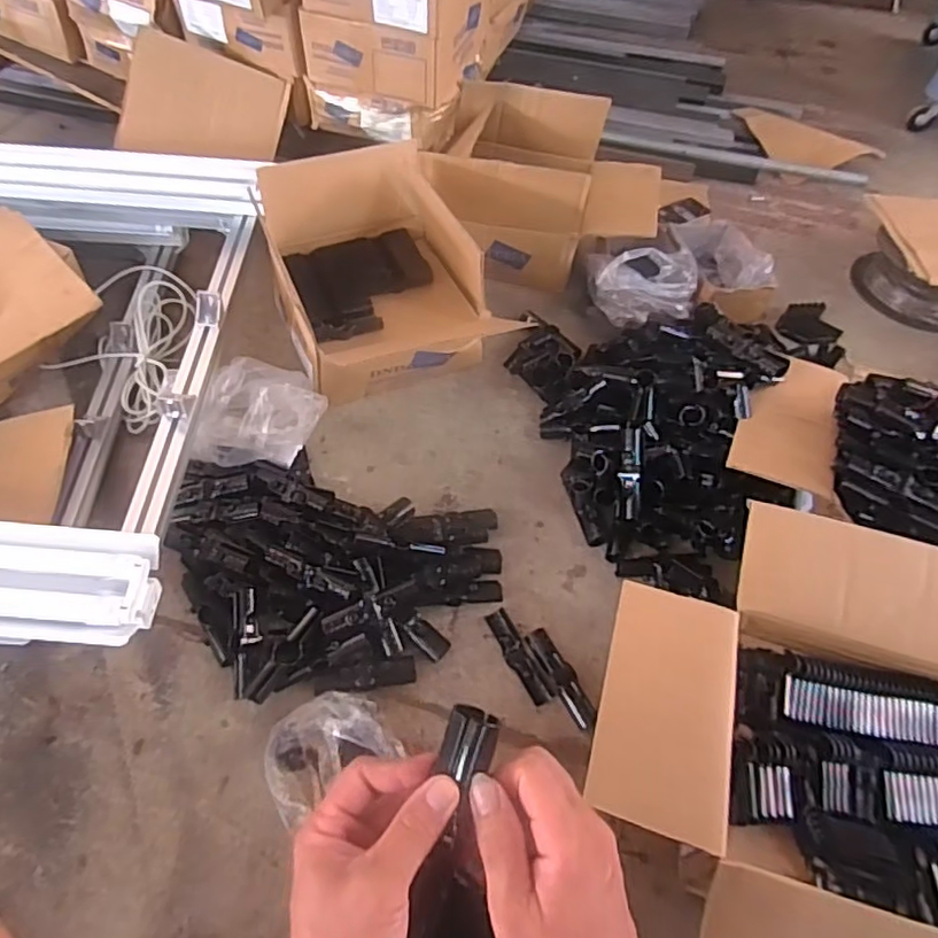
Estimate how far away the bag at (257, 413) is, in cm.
101.3
